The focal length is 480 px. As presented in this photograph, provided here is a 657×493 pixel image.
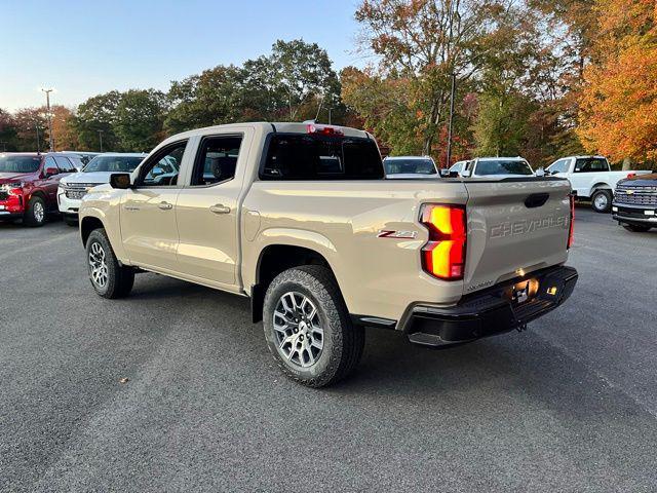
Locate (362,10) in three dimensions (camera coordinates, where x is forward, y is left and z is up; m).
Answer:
(28.17, -2.00, 13.71)

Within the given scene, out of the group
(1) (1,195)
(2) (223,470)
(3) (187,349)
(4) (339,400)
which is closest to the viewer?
(2) (223,470)

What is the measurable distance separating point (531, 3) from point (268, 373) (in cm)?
3258

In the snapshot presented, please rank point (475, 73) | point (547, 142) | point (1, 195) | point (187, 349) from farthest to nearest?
1. point (547, 142)
2. point (475, 73)
3. point (1, 195)
4. point (187, 349)

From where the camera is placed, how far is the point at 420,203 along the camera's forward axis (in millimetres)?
2783

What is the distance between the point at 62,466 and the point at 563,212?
372cm

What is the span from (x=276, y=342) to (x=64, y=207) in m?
10.7

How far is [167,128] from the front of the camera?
7212 centimetres

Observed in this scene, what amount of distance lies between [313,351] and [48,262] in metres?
6.60

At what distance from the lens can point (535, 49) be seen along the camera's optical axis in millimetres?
29344

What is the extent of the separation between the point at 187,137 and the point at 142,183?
88 cm

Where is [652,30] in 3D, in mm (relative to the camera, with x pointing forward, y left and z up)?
(14781, -9888, 6598)

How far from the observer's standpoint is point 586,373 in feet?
12.3

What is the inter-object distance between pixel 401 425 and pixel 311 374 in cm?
75

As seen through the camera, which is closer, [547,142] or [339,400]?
[339,400]

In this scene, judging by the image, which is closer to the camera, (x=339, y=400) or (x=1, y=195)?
(x=339, y=400)

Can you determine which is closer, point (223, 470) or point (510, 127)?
point (223, 470)

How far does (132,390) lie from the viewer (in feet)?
11.4

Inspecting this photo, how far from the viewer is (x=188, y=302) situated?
5734mm

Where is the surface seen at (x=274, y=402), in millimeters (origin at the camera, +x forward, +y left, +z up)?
(3316, 369, -1065)

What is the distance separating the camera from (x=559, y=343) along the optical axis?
439 cm

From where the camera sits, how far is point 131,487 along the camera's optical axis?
8.00 feet

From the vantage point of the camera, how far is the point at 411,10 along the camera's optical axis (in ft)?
88.9
